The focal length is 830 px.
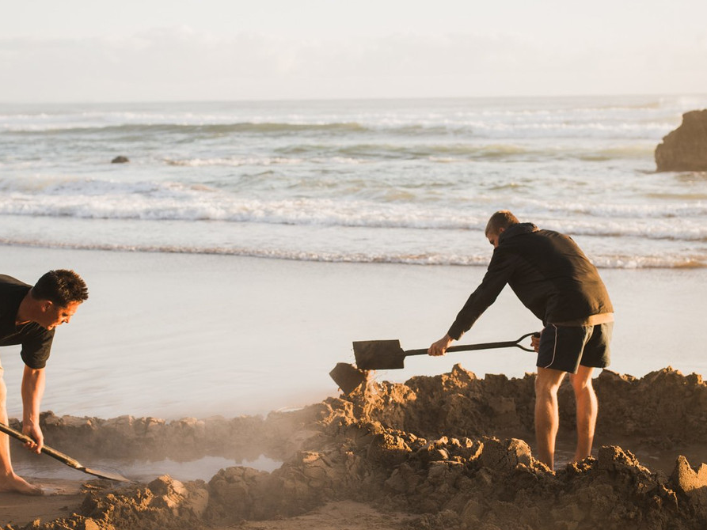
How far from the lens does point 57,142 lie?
32.2 metres

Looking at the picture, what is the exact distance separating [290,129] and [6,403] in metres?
29.9

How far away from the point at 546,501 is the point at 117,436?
260 centimetres

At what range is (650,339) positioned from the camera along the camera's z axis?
7058 mm

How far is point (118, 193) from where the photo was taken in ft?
57.9

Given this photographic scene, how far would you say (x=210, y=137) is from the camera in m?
32.3

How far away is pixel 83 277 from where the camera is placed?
922 cm

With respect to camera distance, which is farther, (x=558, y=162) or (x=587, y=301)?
(x=558, y=162)

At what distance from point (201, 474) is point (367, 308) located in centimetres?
350

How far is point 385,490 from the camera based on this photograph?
432 cm

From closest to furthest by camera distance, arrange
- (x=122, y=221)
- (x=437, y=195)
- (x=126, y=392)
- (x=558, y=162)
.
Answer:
(x=126, y=392) < (x=122, y=221) < (x=437, y=195) < (x=558, y=162)

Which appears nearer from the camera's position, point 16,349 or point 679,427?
point 679,427

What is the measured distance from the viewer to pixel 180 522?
3990mm

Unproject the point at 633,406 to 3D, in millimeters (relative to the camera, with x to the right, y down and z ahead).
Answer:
(1821, 924, 5420)

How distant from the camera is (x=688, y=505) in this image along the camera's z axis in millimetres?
3896

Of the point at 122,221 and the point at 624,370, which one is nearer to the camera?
the point at 624,370

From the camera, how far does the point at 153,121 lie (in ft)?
150

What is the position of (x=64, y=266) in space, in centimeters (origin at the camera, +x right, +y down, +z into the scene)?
(-351, 2, 995)

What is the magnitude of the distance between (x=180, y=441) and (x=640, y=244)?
771 centimetres

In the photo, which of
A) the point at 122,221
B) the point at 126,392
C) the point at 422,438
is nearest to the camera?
the point at 422,438

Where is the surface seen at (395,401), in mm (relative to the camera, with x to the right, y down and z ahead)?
(272, 887, 5381)

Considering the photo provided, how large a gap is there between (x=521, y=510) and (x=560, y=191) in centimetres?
1336

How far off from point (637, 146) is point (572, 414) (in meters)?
22.4
